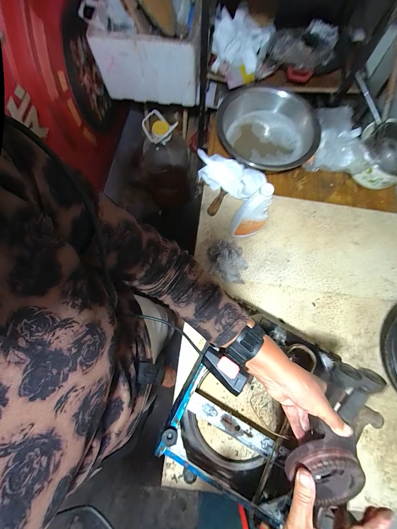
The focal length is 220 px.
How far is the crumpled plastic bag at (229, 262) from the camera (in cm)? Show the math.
Endpoints: (227, 240), (227, 282)
Physical size ~ 11.8 cm
Size in pixels = 282 - 240 = 42 px
Distance = focal length * physical size / size in pixels = 220 * 11.8 / 42 = 61.8 cm
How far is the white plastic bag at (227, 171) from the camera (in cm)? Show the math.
Endpoints: (199, 157), (267, 180)
Physical size ~ 22.5 cm
Size in pixels = sqrt((267 - 199)**2 + (180 - 157)**2) = 72 px
Distance = focal length * physical size / size in pixels = 220 * 22.5 / 72 = 68.8 cm
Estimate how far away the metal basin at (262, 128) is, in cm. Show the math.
Endpoints: (215, 128), (320, 128)
Physical size ~ 34.4 cm
Size in pixels = 320 - 215 = 105 px
Distance = focal length * physical size / size in pixels = 220 * 34.4 / 105 = 72.1 cm
